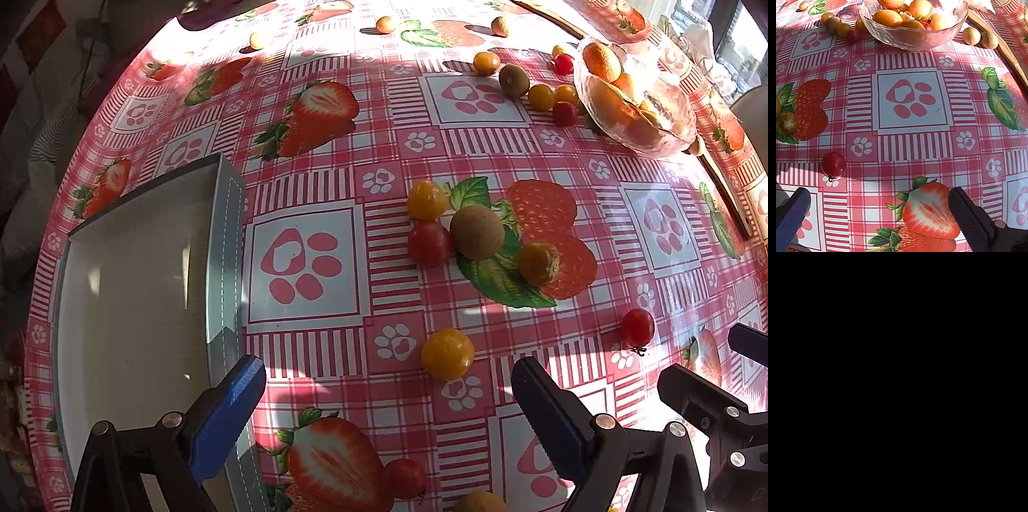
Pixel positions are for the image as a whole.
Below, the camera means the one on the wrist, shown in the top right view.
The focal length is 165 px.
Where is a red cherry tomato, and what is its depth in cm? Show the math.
Pixel: (833, 164)
Edges: (833, 151), (833, 177)
Span in the image = 177 - 151 = 26 px
Real span ≈ 2.2 cm
Distance = focal length × real span / span in the image = 165 × 2.2 / 26 = 14.0 cm
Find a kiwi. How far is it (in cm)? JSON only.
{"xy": [832, 24], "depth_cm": 17.8}
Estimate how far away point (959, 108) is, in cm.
14.7
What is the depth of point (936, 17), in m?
0.157
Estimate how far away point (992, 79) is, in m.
0.148
